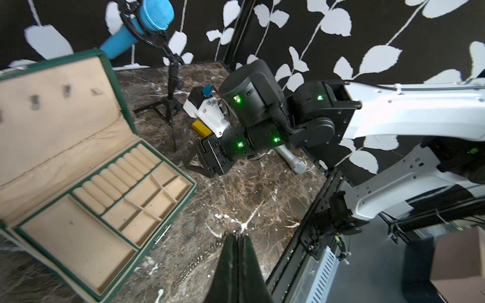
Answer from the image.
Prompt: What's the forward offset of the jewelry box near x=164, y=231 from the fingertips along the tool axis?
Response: In the gripper's forward direction, the gap from the tips to the jewelry box near x=164, y=231 measures 16 cm.

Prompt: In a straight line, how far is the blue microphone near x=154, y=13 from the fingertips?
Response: The blue microphone near x=154, y=13 is located 38 cm from the end effector's fingertips.

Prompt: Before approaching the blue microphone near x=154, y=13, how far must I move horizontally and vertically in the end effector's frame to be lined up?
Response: The in-plane displacement from the gripper axis to the blue microphone near x=154, y=13 amounts to 15 cm left and 15 cm up.

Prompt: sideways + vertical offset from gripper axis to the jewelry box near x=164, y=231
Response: In gripper coordinates, pointing the fingers straight at the jewelry box near x=164, y=231 calls for a shift of 14 cm left and 20 cm down.

